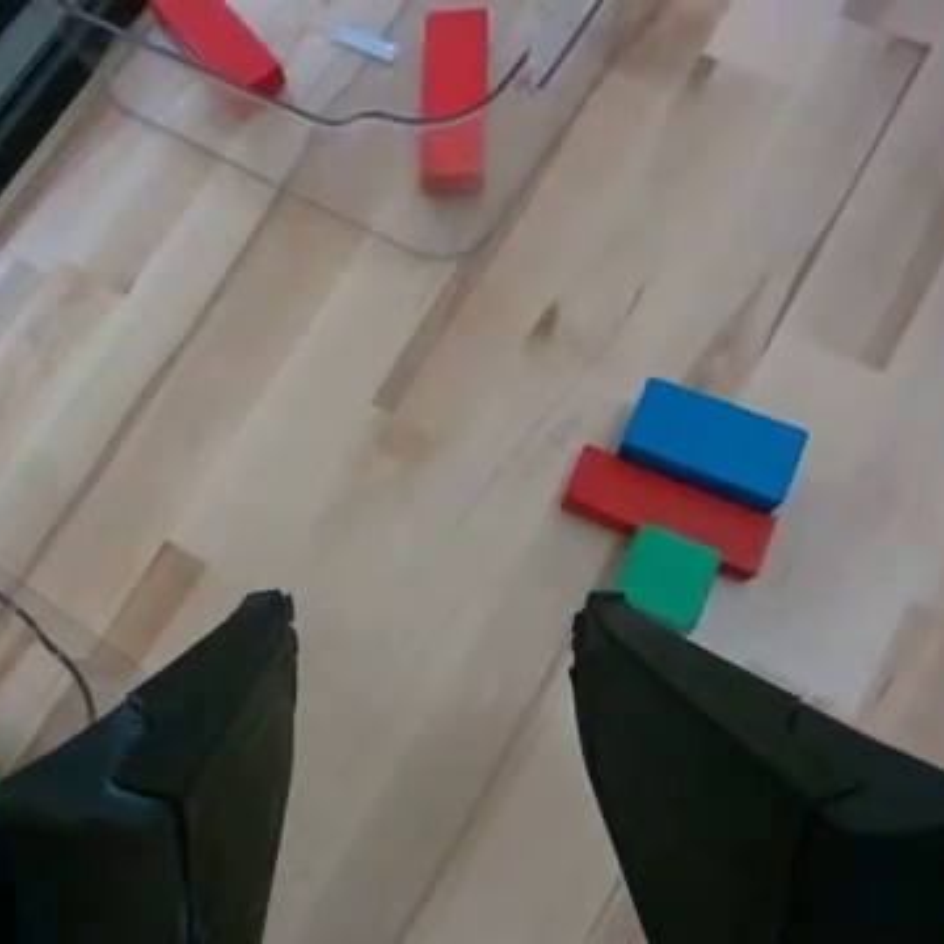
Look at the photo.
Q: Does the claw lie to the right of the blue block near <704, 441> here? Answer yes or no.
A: No.
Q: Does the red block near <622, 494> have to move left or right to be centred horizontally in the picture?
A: Left.
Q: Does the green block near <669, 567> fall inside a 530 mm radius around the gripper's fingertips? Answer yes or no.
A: Yes.
